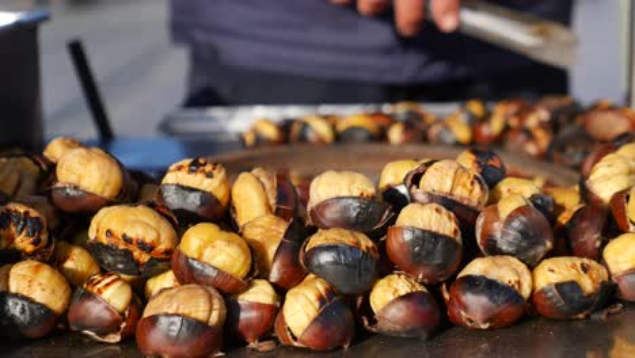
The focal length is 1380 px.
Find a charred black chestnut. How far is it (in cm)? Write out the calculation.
Position in the image: (425, 243)
Edge pixels: (409, 205), (443, 280)
Size in the image = √((443 − 409)² + (280 − 205)²) = 82 px
Physical size ≈ 3.0 cm
Distance = focal length × physical size / size in the image = 1380 × 3.0 / 82 = 50.5 cm
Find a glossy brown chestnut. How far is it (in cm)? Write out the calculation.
Position in the image: (132, 240)
Edge pixels: (88, 231), (174, 248)
Size in the image = √((174 − 88)² + (248 − 231)²) = 88 px
Physical size ≈ 3.2 cm
Distance = focal length × physical size / size in the image = 1380 × 3.2 / 88 = 50.2 cm
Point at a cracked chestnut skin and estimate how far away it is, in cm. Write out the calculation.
Position in the image: (489, 293)
Edge pixels: (448, 313), (529, 273)
Size in the image = √((529 − 448)² + (313 − 273)²) = 90 px
Physical size ≈ 3.4 cm
Distance = focal length × physical size / size in the image = 1380 × 3.4 / 90 = 52.1 cm
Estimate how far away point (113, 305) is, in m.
0.51
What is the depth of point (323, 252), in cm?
50.3
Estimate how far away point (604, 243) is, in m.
0.55
